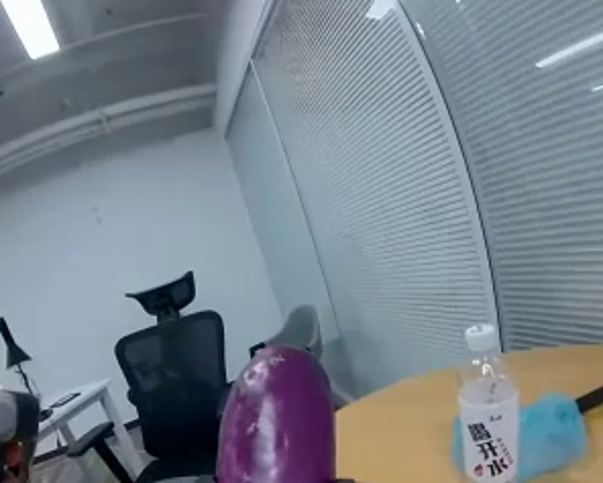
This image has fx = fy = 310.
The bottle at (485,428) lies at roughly 24.9 cm from the camera.
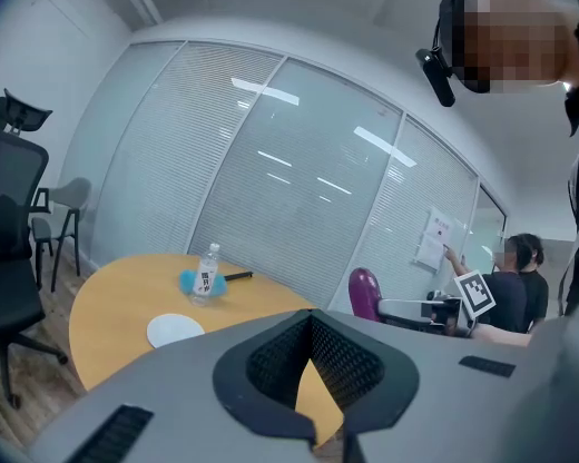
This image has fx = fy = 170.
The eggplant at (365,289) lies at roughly 22.8 cm from the camera.
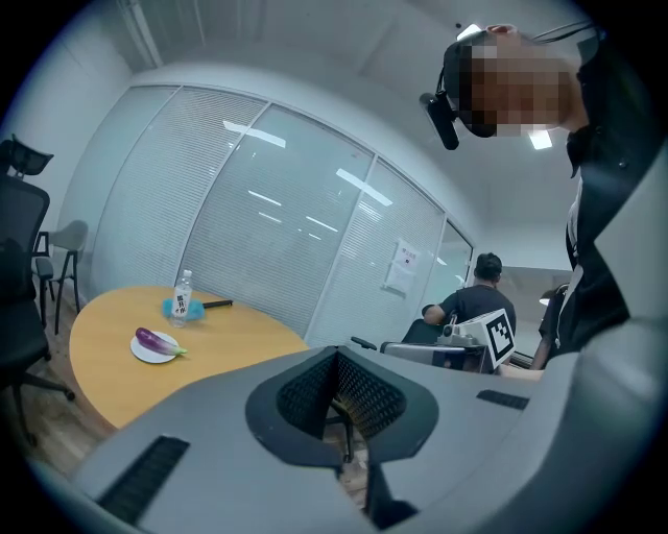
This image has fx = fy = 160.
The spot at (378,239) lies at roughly 136.9 cm from the camera.
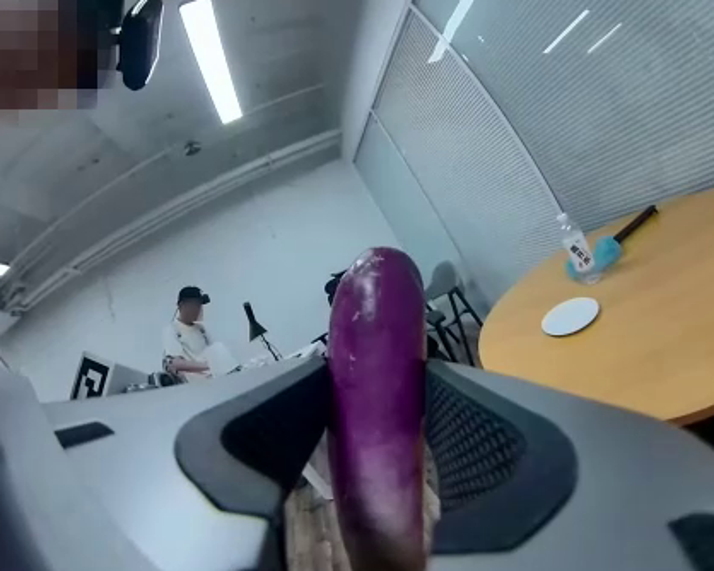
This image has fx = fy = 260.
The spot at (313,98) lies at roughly 277.6 cm from the camera.
